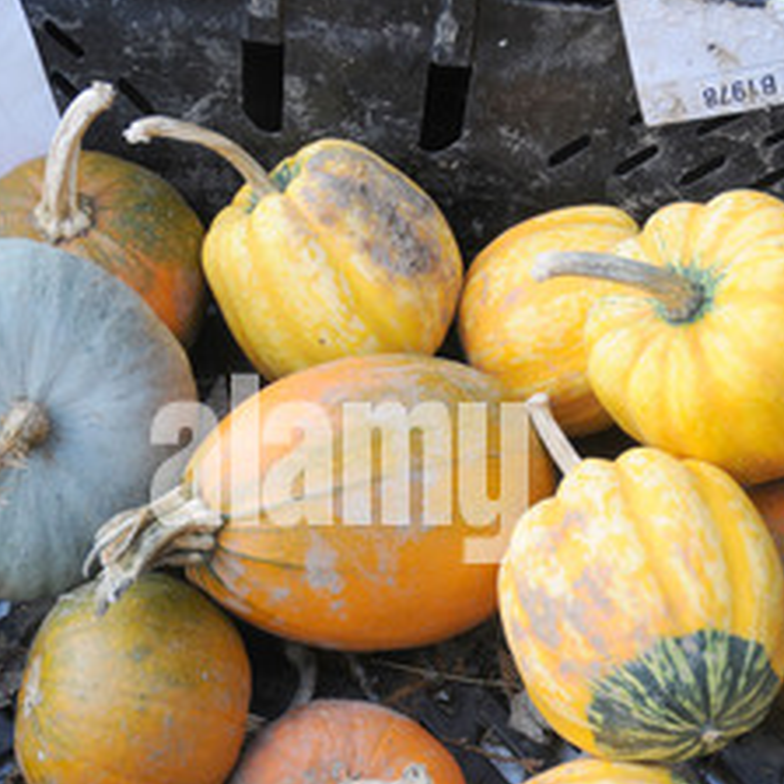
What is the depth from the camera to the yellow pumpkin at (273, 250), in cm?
55.3
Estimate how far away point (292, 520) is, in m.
0.50
